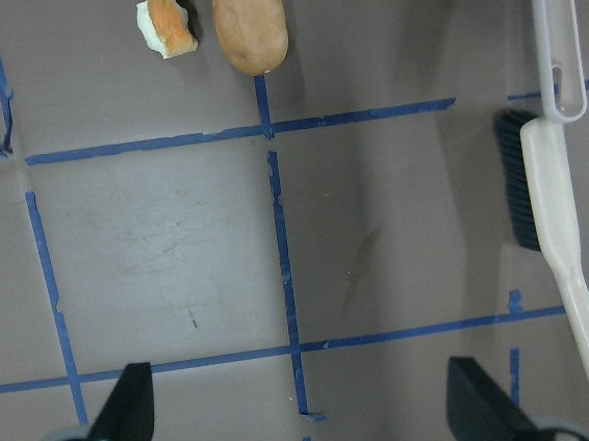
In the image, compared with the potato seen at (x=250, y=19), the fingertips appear lower.
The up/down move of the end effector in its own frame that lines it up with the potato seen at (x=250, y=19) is 17.6 cm up.
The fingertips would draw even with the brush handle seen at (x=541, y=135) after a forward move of 27.4 cm.
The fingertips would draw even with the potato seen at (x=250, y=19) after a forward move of 24.9 cm.
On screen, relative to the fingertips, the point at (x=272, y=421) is lower.
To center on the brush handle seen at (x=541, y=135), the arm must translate right.
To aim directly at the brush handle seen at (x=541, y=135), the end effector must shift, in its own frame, up.
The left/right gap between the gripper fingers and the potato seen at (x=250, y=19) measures 2.1 cm left.
